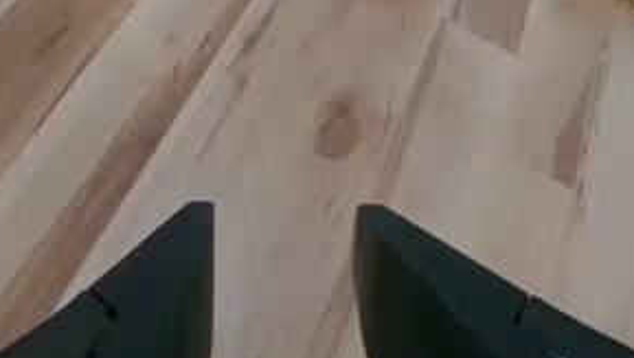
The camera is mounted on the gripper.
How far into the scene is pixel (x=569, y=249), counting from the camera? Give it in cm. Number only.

33

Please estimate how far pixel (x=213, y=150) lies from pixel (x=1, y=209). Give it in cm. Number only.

9

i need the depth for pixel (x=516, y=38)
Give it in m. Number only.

0.38

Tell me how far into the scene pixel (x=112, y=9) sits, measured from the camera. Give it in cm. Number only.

30

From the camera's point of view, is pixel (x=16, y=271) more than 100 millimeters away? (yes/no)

Yes

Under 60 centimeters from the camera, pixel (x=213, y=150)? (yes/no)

Yes

